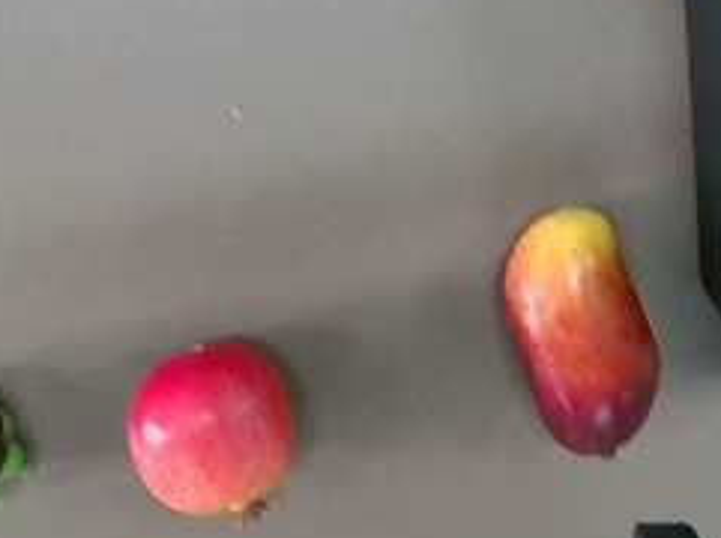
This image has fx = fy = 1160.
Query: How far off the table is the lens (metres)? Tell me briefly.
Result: The camera is 0.552 m above the table.
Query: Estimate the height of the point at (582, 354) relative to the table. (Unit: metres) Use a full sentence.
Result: Measured up from the table, the point at (582, 354) is at 0.055 m.
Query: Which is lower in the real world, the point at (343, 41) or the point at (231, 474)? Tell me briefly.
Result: The one that's lower is the point at (343, 41).
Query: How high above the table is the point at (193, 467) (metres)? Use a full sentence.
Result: Relative to the table, the height of the point at (193, 467) is 0.070 m.
